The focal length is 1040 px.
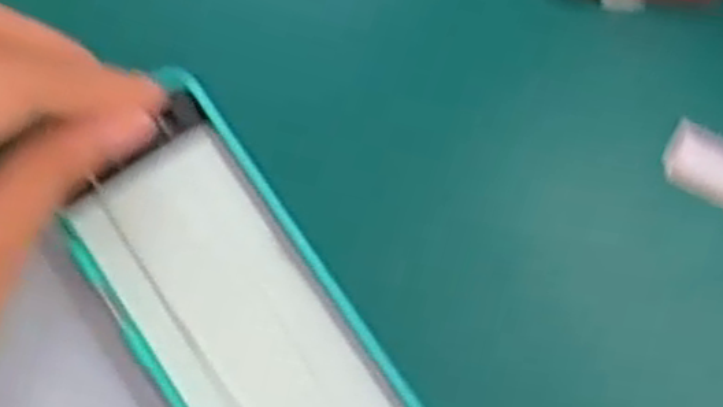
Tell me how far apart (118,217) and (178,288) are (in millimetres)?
27

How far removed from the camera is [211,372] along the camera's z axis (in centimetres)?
28.8

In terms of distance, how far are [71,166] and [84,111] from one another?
0.053 feet

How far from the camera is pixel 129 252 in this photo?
296 millimetres

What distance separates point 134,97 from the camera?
10.87 inches

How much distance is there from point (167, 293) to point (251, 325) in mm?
26

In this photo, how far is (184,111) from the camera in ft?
1.007

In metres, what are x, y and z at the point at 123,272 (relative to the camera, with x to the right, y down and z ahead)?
(-0.068, 0.020, 0.294)

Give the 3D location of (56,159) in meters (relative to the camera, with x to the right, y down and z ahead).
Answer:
(-0.079, -0.011, 0.264)

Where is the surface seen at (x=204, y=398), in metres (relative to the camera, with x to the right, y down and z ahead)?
(-0.044, 0.054, 0.285)

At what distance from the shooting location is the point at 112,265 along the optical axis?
294 millimetres

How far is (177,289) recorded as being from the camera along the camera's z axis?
294mm

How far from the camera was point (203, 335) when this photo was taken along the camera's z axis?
29.1cm

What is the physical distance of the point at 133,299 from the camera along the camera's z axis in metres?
0.292

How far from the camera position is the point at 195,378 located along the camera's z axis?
287 millimetres
